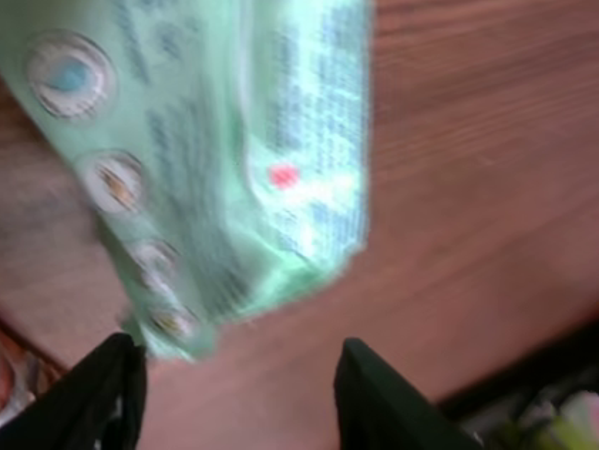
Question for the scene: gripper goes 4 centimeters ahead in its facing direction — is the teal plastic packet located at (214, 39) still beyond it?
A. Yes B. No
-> B. No
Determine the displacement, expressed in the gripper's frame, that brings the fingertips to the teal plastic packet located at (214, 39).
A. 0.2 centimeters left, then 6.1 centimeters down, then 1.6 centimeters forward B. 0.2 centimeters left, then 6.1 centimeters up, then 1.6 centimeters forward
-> B. 0.2 centimeters left, then 6.1 centimeters up, then 1.6 centimeters forward
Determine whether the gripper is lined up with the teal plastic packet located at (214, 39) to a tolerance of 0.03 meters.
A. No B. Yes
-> A. No
